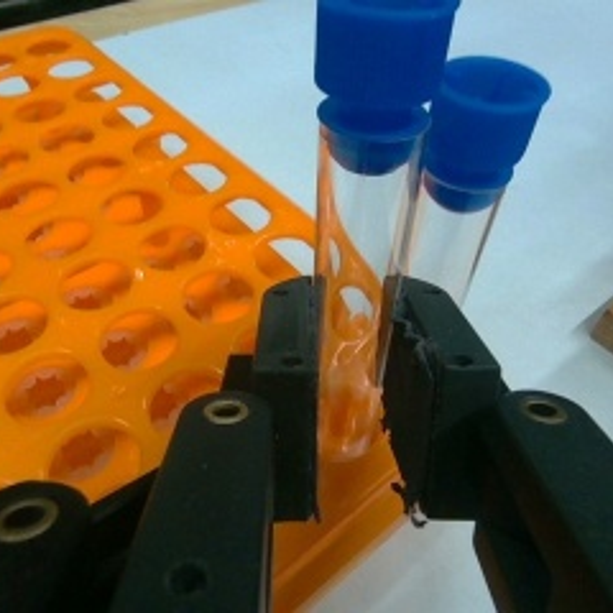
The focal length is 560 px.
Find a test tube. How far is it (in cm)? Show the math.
Position in the image: (491, 95)
Edges: (416, 276), (506, 59)
Apparent span = sqrt((506 - 416)**2 + (276 - 59)**2) = 235 px
Actual span ~ 3.5 cm
Depth = focal length * actual span / apparent span = 560 * 3.5 / 235 = 8.3 cm
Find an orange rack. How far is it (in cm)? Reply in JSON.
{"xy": [29, 249], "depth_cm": 15.0}
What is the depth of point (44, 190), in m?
0.167
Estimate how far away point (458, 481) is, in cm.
7.9
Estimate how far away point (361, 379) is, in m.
0.088
